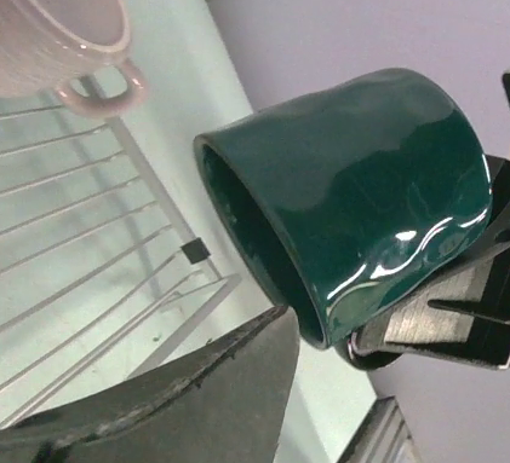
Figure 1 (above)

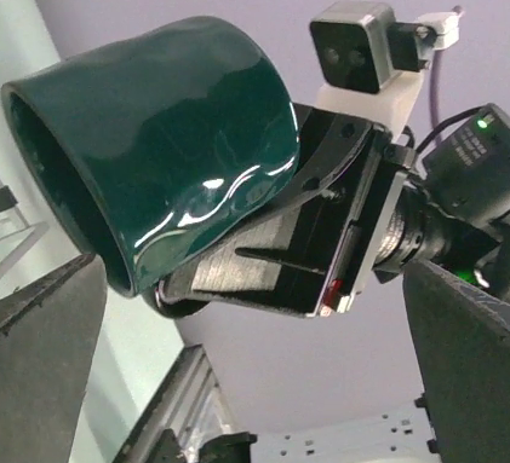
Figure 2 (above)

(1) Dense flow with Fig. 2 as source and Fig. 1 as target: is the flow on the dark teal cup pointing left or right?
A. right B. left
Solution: A
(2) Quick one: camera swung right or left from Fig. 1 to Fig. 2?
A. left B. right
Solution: B
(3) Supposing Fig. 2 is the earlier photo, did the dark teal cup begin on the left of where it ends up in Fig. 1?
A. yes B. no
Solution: A
